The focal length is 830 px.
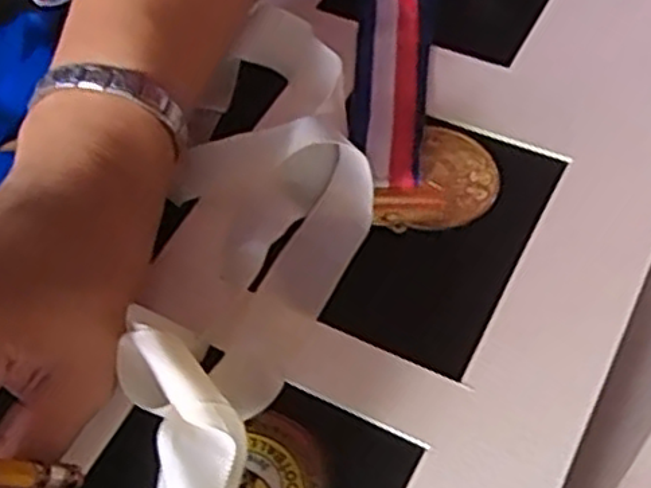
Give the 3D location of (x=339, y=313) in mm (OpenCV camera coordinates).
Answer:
(4, 24, 280)

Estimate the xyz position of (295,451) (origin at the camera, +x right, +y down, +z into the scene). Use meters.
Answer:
(-0.009, 0.064, 0.249)

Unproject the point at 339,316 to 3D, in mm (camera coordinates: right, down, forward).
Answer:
(4, 25, 280)

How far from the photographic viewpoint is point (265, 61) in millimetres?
346

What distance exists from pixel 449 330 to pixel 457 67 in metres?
0.126

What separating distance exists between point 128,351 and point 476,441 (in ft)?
0.360

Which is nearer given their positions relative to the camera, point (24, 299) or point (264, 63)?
point (24, 299)

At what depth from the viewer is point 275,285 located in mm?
281

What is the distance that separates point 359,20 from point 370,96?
0.051 meters

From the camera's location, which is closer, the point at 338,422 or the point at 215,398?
the point at 215,398

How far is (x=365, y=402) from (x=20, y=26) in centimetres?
22.8

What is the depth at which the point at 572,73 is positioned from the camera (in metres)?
0.365

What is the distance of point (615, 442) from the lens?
27.5cm

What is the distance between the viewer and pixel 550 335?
0.925ft

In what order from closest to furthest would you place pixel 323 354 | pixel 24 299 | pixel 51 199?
pixel 24 299 < pixel 51 199 < pixel 323 354

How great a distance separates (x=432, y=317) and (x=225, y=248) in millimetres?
74

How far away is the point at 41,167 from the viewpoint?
0.259 m

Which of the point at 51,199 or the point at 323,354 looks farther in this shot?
the point at 323,354

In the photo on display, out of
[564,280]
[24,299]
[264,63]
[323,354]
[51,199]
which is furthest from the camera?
[264,63]

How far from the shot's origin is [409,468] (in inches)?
9.86

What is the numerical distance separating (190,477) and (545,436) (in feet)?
0.365

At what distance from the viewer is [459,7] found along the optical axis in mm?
393

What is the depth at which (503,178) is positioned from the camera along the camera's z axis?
1.061 feet
